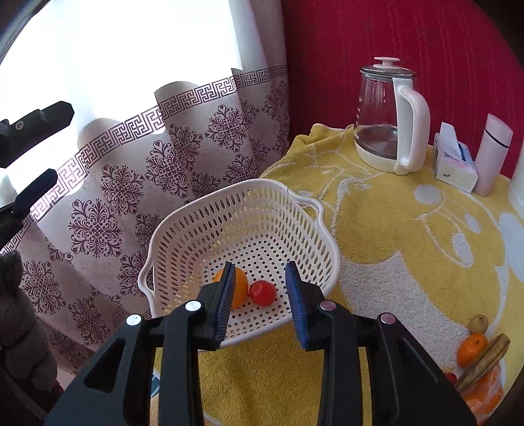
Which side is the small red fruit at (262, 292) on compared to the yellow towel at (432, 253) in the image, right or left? Left
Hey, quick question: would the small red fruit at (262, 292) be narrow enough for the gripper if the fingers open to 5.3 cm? Yes
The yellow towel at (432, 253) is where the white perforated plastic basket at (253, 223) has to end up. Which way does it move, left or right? Right
